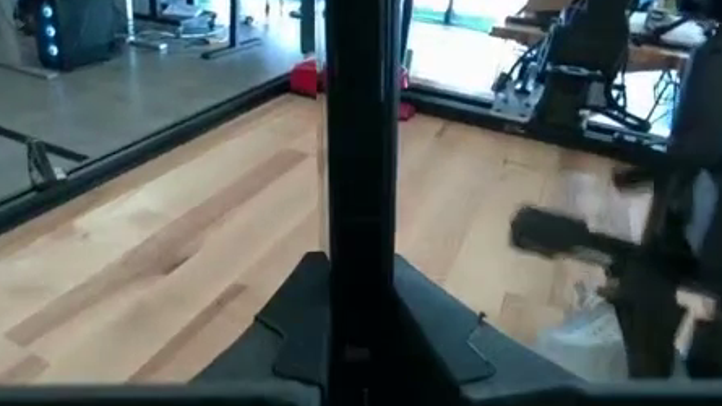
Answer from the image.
Quick one: pixel (304,262) nearer the lens than pixel (622,127)?
Answer: yes
For this image, determine the depth of pixel (17,44). Report lengths in m. Round it.
Answer: roughly 3.09 m
Compare the depth of pixel (594,137) and pixel (39,96). Which is farther?
Answer: pixel (39,96)
distance from camera to pixel (198,220) in m? Round it.
Answer: roughly 0.44 m
